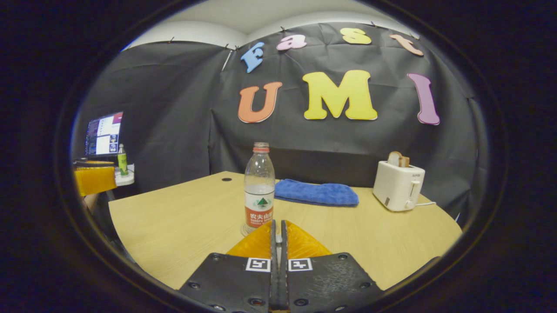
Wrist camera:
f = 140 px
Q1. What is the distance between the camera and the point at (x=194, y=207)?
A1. About 37.5 centimeters

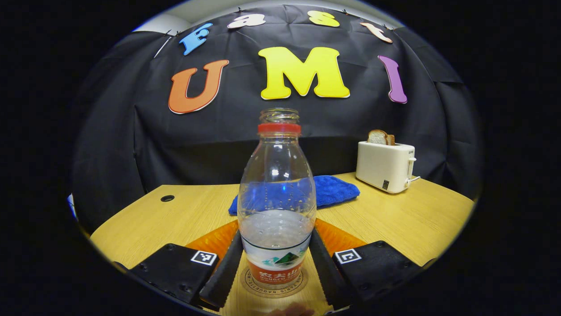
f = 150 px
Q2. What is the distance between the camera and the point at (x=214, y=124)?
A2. About 46.7 centimeters

